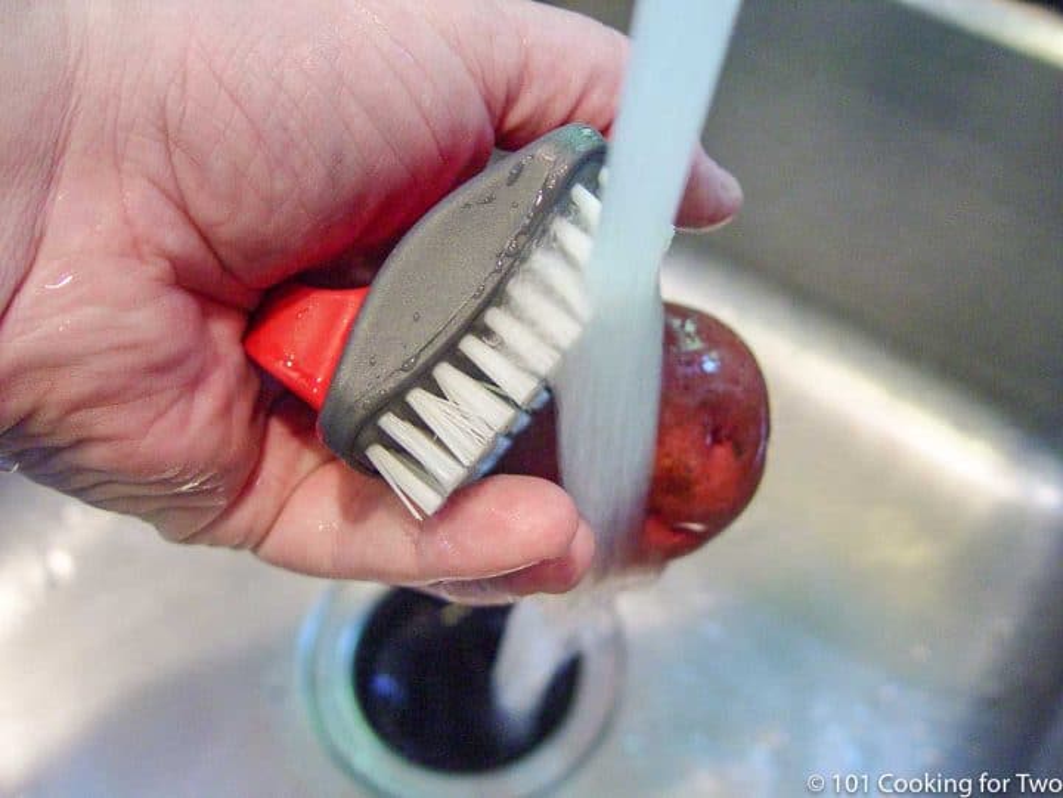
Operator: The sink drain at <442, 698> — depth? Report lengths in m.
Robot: 0.513
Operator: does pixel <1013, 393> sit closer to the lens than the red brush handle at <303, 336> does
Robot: no
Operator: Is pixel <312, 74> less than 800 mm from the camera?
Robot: yes
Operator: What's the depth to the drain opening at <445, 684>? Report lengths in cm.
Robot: 51.6
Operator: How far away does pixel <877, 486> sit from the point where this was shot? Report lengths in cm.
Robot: 57.4
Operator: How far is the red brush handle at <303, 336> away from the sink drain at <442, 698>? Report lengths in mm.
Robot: 162
